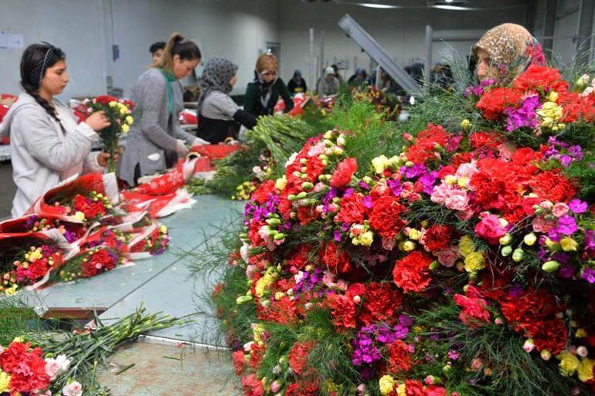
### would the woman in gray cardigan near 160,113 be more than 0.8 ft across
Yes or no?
Yes.

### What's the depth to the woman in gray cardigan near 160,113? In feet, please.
16.1

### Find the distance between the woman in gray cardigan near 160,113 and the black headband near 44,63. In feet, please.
3.8

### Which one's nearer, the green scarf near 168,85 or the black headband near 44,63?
black headband

